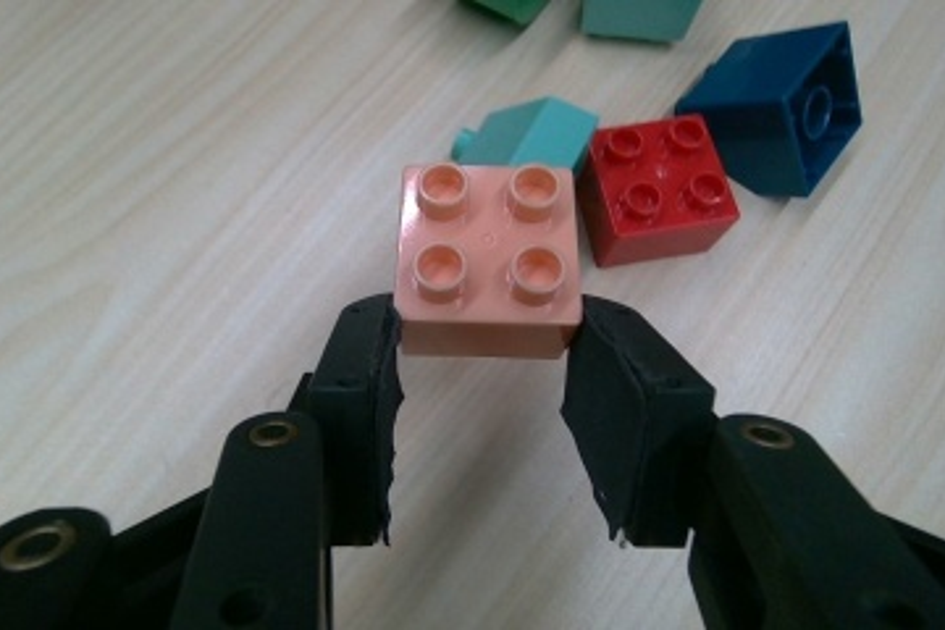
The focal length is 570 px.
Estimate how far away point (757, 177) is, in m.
0.157
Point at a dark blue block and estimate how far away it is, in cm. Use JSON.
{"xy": [786, 106], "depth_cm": 13.6}
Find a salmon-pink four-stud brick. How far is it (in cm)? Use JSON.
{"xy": [484, 258], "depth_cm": 9.9}
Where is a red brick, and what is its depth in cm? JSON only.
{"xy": [657, 190], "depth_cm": 13.7}
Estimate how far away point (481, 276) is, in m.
0.098
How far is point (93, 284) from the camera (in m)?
0.159
